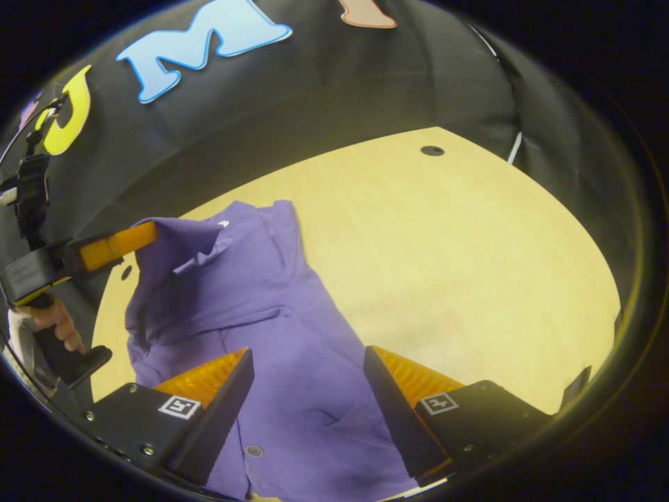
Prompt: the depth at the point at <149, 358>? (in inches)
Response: It's about 8.8 in away.

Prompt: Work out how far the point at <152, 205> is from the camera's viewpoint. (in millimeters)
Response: The camera is 472 mm from the point at <152, 205>.

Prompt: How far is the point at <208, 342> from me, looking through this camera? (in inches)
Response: Close to 9.3 in.

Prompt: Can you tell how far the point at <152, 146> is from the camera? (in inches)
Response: The depth is 13.3 in.

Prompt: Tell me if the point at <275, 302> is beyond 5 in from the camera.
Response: Yes

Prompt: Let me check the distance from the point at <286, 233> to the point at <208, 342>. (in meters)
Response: About 0.205 m.

